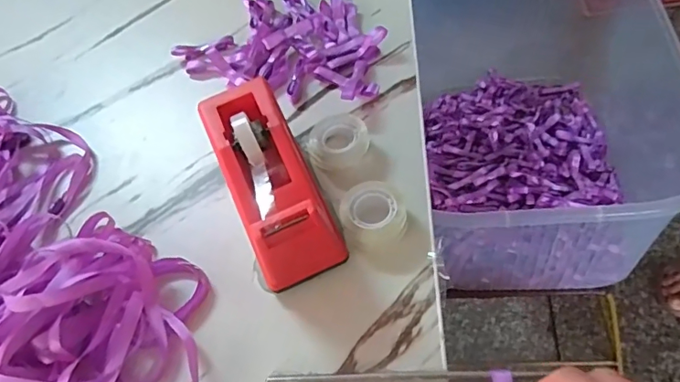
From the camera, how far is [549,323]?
1.048 metres

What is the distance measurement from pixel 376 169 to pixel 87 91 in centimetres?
35.8

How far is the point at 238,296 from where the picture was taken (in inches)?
14.63

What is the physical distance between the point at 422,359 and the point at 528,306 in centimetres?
83.0

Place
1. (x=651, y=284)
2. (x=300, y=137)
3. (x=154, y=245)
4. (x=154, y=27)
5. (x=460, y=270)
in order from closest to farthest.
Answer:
(x=154, y=245)
(x=300, y=137)
(x=154, y=27)
(x=460, y=270)
(x=651, y=284)

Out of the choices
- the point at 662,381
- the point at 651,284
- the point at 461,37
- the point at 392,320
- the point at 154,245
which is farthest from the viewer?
the point at 461,37

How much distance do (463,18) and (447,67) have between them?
149 millimetres

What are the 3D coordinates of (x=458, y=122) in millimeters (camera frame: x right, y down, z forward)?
(206, -120, 892)

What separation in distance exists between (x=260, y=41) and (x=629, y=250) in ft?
1.837

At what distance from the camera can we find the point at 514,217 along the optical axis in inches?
20.84

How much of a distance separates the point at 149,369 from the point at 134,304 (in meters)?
0.045

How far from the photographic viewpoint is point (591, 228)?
0.721 metres

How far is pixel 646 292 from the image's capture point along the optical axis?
104.4 centimetres

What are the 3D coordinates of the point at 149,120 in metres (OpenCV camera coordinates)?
(-0.187, -0.069, 0.502)

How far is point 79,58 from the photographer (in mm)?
596

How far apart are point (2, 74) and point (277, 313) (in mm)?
476

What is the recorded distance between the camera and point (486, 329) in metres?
1.067

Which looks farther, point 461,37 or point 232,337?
point 461,37

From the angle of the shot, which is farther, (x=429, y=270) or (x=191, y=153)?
(x=191, y=153)

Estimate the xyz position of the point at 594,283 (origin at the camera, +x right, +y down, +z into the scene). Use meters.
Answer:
(0.352, 0.128, 0.709)

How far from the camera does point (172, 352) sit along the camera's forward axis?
1.153ft

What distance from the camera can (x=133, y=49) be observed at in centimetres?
59.6

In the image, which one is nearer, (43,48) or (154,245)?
(154,245)
